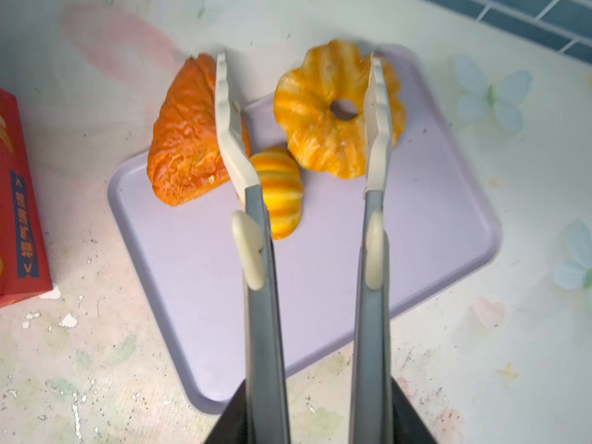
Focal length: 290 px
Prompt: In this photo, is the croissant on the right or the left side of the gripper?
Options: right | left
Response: left

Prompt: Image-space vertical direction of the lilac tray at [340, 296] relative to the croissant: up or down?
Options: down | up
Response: down

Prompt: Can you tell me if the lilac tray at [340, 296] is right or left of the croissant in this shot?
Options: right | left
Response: right

